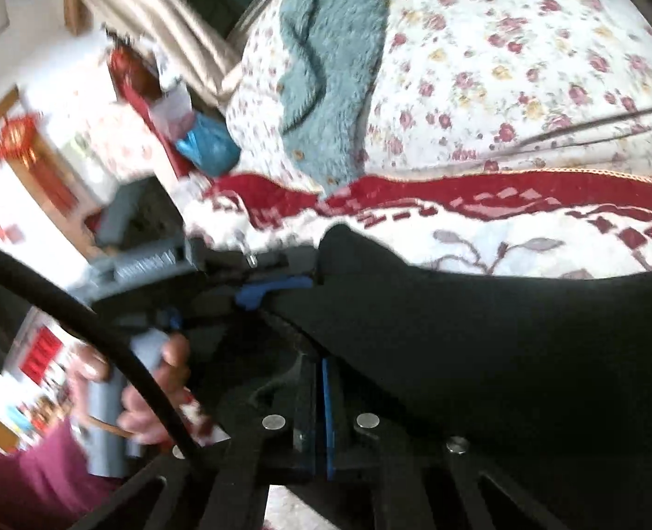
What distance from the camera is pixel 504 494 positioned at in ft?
0.135

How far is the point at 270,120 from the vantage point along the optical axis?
26.82 inches

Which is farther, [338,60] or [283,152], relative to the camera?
[283,152]

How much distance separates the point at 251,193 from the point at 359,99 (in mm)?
359

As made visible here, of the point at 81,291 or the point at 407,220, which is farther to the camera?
the point at 407,220

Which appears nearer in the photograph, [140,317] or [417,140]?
[140,317]

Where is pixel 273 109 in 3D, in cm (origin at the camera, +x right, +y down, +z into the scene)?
(-13.2, -41.6, 67.4)

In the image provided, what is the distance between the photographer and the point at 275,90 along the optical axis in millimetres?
637

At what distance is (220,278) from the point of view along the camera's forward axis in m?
0.139

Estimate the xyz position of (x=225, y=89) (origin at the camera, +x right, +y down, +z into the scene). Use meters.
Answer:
(-0.351, -0.647, 0.854)

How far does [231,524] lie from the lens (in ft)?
0.116

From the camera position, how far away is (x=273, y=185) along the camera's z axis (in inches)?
26.86

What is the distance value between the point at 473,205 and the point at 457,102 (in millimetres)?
166

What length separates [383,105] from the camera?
40.2 centimetres

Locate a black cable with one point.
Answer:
(54, 305)

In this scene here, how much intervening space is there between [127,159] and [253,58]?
3.888 ft

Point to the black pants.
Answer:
(518, 342)

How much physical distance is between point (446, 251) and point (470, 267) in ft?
0.106

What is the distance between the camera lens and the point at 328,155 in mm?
502
